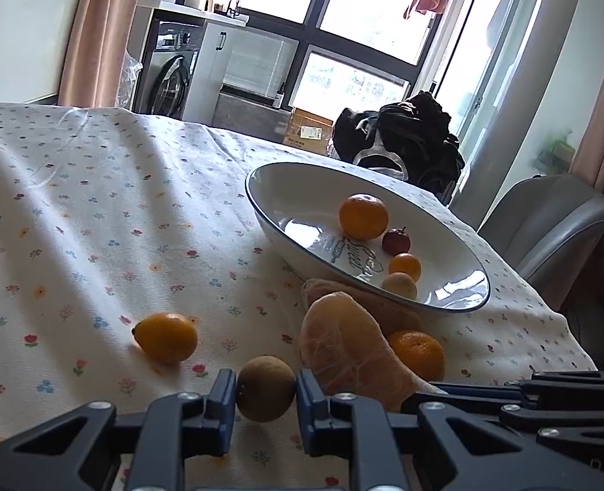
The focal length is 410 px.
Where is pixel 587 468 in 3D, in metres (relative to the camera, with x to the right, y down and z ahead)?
(0.055, 0.039, 0.053)

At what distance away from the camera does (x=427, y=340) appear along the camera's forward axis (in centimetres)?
20.7

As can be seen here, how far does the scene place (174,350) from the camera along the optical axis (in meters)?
0.171

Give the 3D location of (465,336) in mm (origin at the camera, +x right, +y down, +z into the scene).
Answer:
(130, 69, 295)

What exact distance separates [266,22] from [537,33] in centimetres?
200.9

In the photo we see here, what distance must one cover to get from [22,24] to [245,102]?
2.100m

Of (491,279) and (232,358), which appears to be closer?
(232,358)

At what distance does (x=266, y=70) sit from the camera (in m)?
2.758

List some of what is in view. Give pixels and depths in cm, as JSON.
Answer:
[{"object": "flowered tablecloth", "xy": [0, 256], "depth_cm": 18.5}, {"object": "small round brown fruit", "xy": [266, 387], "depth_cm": 14.5}]

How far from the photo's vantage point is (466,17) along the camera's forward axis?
1900 millimetres

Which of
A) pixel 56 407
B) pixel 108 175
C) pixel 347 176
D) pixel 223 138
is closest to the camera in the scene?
pixel 56 407

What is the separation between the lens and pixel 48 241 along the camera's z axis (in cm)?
19.7

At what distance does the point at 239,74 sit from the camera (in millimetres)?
2756

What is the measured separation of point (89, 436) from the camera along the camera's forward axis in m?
0.070

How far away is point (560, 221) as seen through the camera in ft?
3.366

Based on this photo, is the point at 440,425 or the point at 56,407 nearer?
the point at 440,425

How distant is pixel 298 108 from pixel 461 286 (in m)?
2.517

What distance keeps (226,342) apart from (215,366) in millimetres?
18
